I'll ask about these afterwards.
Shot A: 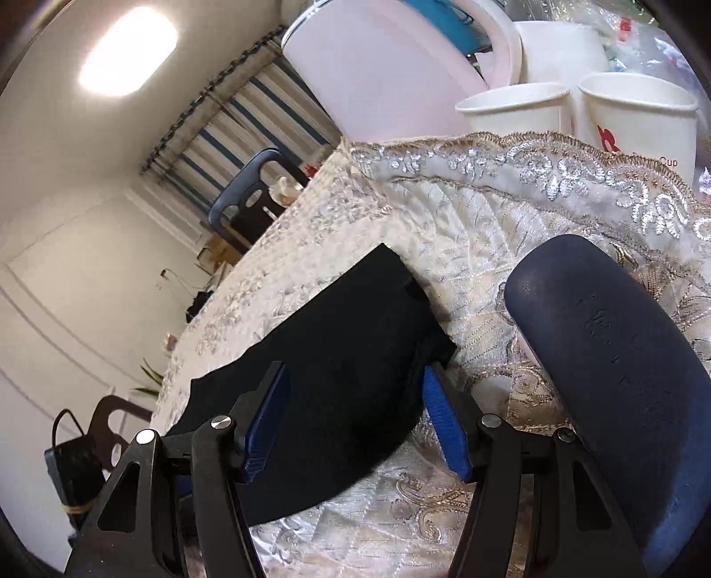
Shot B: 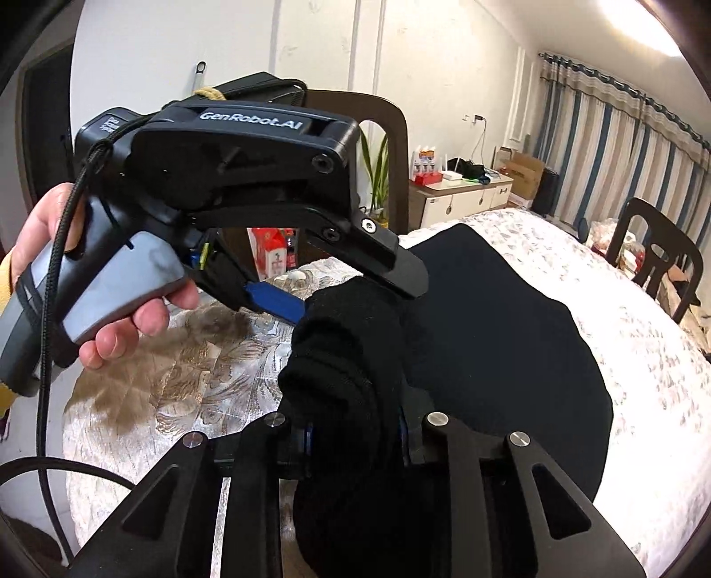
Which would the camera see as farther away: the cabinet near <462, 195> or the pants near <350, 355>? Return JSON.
{"estimate": "cabinet"}
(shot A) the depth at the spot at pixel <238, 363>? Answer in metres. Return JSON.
{"estimate_m": 0.276}
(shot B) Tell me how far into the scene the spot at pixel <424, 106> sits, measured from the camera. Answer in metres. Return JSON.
{"estimate_m": 1.494}
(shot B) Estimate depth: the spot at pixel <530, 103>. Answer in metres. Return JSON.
{"estimate_m": 2.215}
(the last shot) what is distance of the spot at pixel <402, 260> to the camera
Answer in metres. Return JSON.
{"estimate_m": 0.119}
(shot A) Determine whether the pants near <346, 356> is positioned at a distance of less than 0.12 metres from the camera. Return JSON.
{"estimate": false}
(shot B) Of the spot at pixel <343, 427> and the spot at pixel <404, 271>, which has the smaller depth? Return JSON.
{"estimate": "spot at pixel <343, 427>"}
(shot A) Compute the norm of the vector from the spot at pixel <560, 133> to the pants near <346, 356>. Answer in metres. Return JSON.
{"estimate_m": 0.171}
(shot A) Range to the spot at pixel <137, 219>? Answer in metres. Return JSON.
{"estimate_m": 2.465}
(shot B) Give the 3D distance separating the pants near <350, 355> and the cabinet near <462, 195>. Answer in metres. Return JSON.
{"estimate_m": 1.741}
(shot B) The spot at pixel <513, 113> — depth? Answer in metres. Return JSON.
{"estimate_m": 2.115}
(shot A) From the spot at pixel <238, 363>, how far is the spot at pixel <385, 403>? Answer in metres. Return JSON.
{"estimate_m": 0.201}
